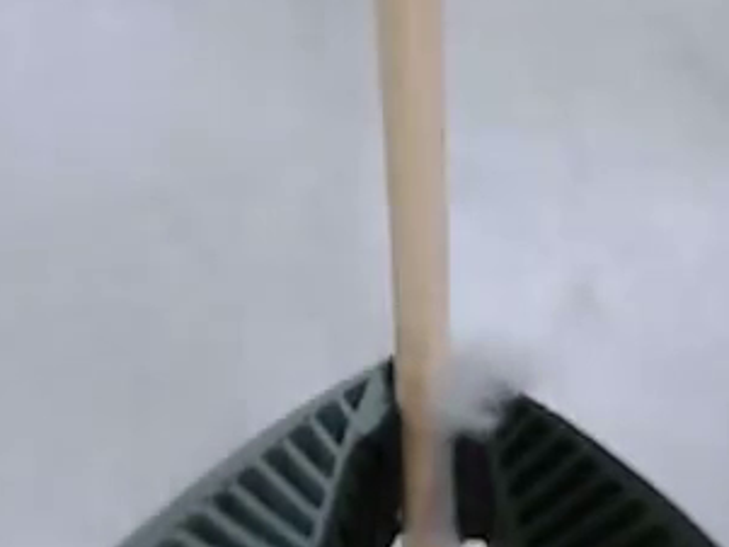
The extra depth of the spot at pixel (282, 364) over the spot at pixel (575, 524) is 6.7 cm.
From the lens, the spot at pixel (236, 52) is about 15.8 cm away.
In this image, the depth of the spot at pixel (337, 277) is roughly 16.8 cm.
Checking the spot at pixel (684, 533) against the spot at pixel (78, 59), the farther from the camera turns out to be the spot at pixel (78, 59).
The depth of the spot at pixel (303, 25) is 15.5 cm.
